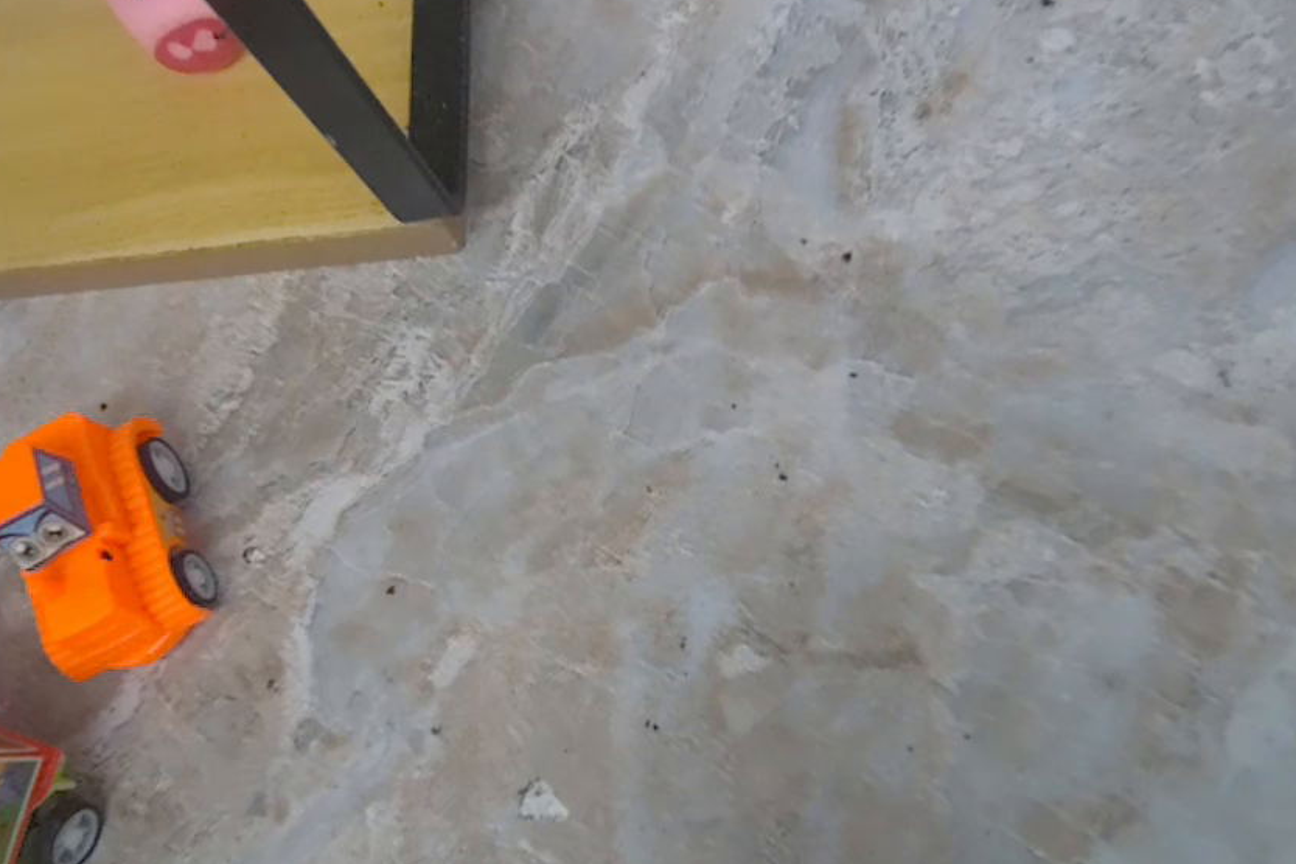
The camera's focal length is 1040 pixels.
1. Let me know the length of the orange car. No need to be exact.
Approximately 0.05 metres
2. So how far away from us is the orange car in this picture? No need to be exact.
Approximately 0.19 metres
